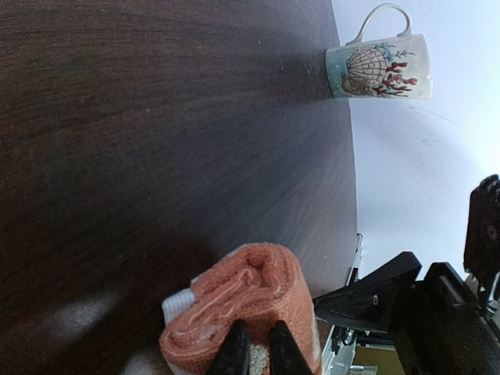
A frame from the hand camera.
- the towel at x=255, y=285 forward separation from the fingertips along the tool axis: 15 mm
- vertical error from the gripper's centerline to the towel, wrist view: 11 mm up
